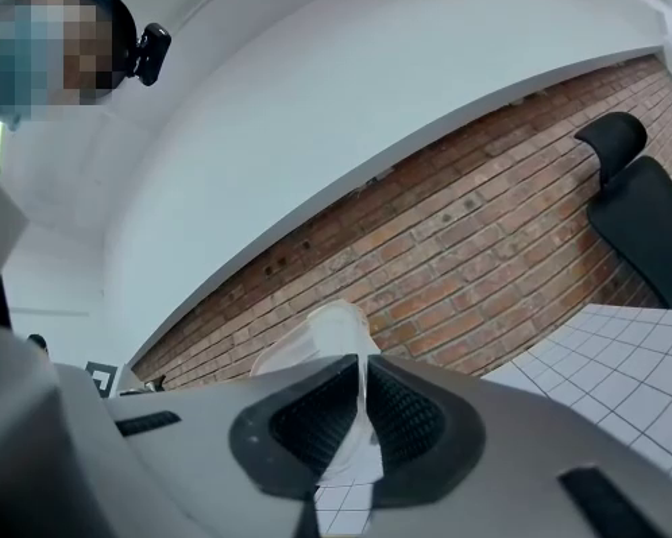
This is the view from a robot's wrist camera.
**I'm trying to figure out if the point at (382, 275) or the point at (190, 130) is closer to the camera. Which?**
The point at (382, 275).

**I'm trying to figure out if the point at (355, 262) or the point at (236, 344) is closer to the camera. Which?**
The point at (355, 262).

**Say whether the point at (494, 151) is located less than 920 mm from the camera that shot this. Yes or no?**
Yes.

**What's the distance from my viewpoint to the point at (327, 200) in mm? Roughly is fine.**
Around 628 mm.

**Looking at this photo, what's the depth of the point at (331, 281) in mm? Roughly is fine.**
Around 684 mm.

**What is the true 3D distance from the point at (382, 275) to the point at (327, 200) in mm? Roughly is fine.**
Around 295 mm.

